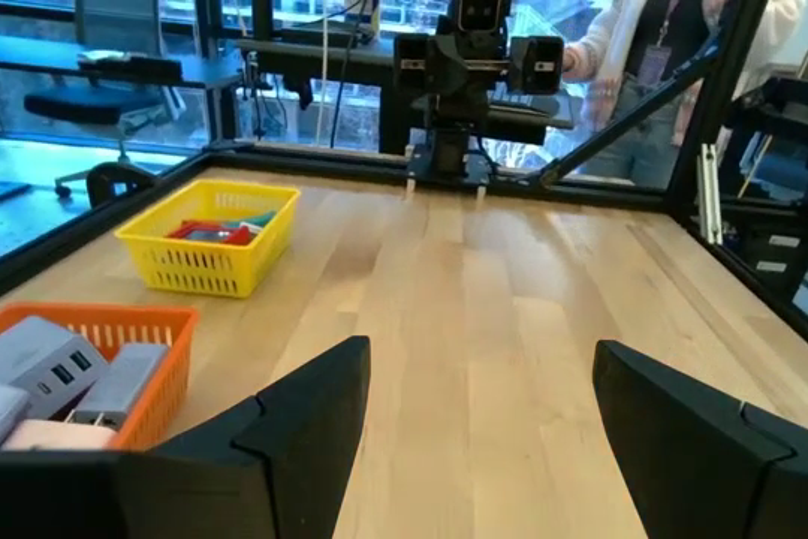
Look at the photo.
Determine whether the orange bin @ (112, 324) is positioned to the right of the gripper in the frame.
nope
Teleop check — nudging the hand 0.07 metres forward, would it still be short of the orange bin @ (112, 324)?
yep
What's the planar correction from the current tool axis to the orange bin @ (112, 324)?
left: 0.213 metres, down: 0.077 metres
